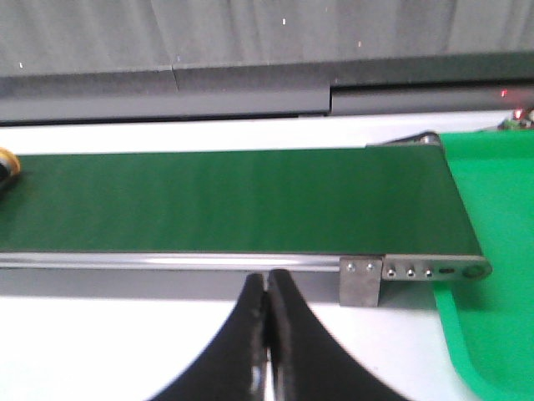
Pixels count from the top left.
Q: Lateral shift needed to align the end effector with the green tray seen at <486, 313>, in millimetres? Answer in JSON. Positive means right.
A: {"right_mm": 185}
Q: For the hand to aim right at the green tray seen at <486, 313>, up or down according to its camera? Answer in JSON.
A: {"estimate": "down"}
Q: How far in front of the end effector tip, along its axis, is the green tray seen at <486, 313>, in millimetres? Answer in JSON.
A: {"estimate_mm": 198}
